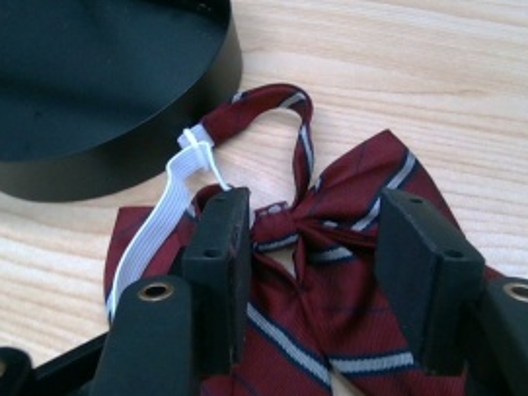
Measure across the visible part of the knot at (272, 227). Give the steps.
Physical span ≈ 1.5 cm
Edge pixels: (267, 207), (278, 248)
Apparent span = √((278 − 267)² + (248 − 207)²) = 42 px
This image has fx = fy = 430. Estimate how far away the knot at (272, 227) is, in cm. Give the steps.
Depth = focal length × physical span ÷ apparent span = 430 × 1.5 ÷ 42 = 15.4 cm
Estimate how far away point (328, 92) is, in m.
0.21
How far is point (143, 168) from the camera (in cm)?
18.0
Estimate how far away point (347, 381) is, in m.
0.14
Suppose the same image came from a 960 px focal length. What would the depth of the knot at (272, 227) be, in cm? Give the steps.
Depth = focal length × physical span ÷ apparent span = 960 × 1.5 ÷ 42 = 34.3 cm
